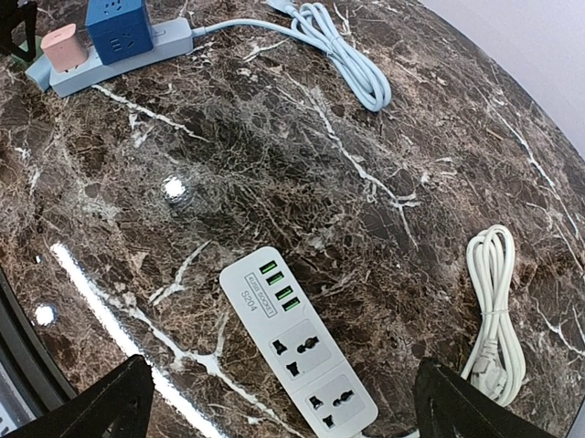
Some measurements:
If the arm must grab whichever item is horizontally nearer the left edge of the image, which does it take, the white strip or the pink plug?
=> the pink plug
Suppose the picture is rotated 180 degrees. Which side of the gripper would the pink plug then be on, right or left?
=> right
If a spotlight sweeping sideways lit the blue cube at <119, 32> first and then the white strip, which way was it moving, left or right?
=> right
